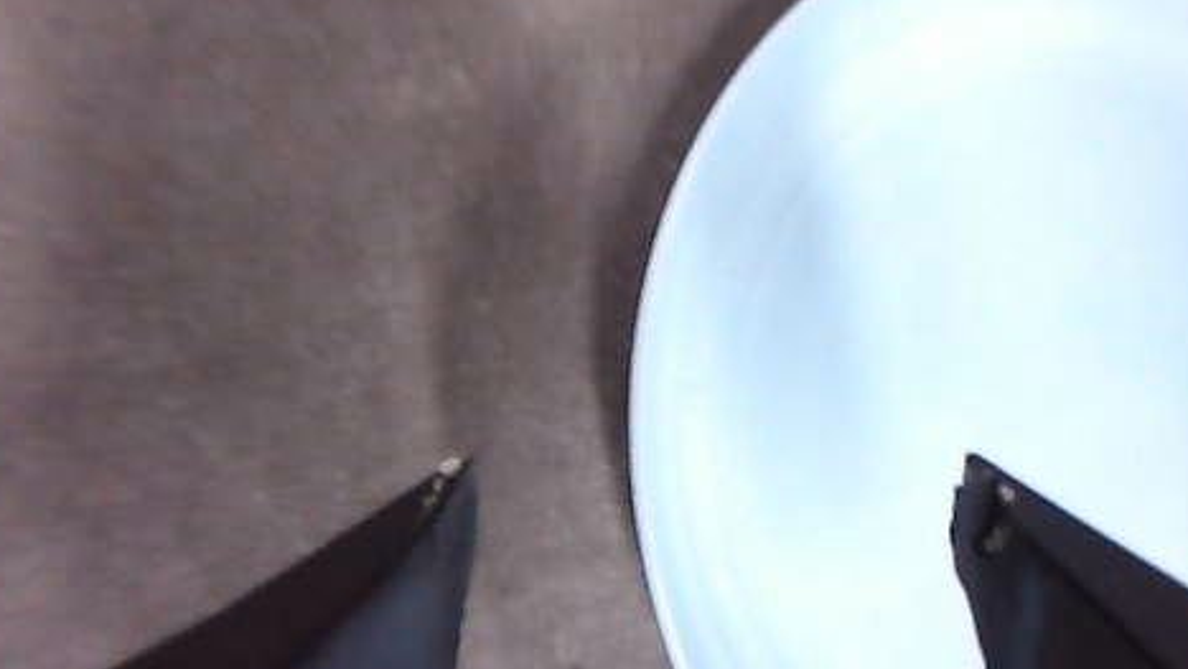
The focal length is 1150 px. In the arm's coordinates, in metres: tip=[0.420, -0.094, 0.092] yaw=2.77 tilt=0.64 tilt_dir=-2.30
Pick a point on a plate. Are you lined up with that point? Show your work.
Plate: at (1095, 192)
Going straight down, the gripper lands at: (623, 512)
Error right in the image ≈ 0.100 m
Error up in the image ≈ 0.066 m
Image right, in the arm's axes = (cos(yaw), sin(yaw)) = (cos(2.77), sin(2.77)) = (-0.932, 0.363)
Image up, in the arm's axes = (-sin(yaw), cos(yaw)) = (-0.363, -0.932)
Move = error right · image right + error up · image up = 0.100 · (-0.932, 0.363) + 0.066 · (-0.363, -0.932) = (-0.117, -0.025) m
Target = tip + move = (0.420, -0.094) + (-0.117, -0.025) = (0.303, -0.119) m
Length of the move = √((-0.117)² + (-0.025)²) = 0.120 m
Lined up (within 0.02 m)? 0.120 ≥ 0.02, so no
